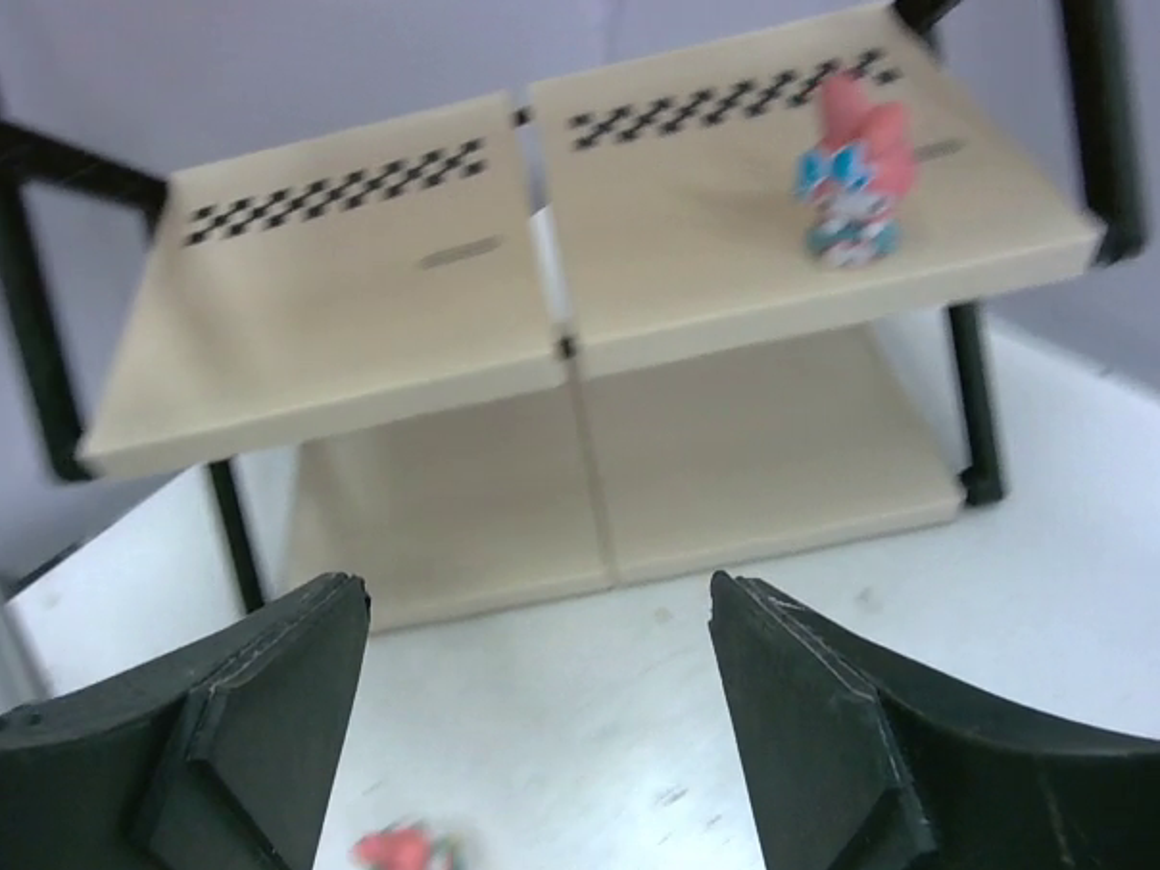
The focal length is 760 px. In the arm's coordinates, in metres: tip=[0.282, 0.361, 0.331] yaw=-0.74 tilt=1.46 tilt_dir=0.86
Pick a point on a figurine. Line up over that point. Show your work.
Figurine: pixel (859, 171)
Where the gripper would land: (644, 815)
Gap right in the image ~ 0.116 m
Gap up in the image ~ 0.193 m
Image right, in the arm's axes = (cos(yaw), sin(yaw)) = (cos(-0.74), sin(-0.74)) = (0.738, -0.674)
Image up, in the arm's axes = (-sin(yaw), cos(yaw)) = (0.674, 0.738)
Move = gap right * image right + gap up * image up = 0.116 * (0.738, -0.674) + 0.193 * (0.674, 0.738) = (0.216, 0.064) m
Target = tip + move = (0.282, 0.361) + (0.216, 0.064) = (0.498, 0.425) m
Length of the move = sqrt(0.216**2 + 0.064**2) = 0.225 m
Lined up before the move (within 0.02 m)? 0.225 >= 0.02, so no
